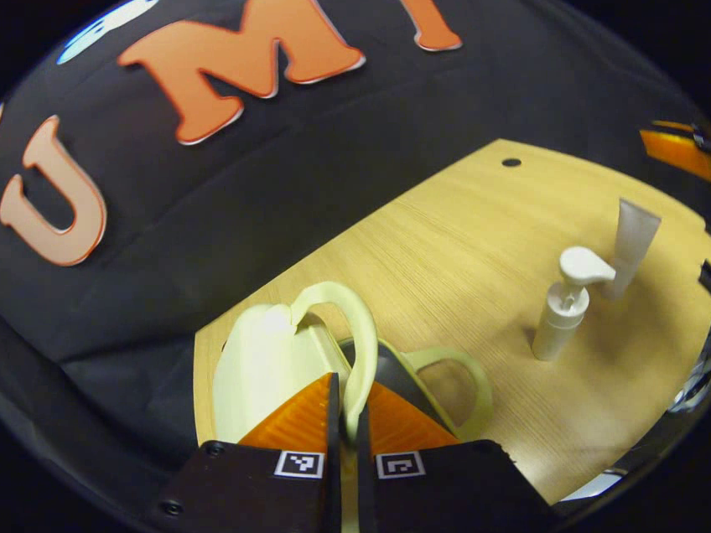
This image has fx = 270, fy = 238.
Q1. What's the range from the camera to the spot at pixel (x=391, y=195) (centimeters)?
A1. It's about 44.5 centimeters away.

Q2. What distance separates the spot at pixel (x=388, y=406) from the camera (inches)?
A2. Maybe 4.0 inches.

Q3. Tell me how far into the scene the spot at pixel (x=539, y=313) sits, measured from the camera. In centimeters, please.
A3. Its depth is about 20.5 centimeters.

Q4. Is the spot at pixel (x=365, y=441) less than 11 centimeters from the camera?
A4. Yes

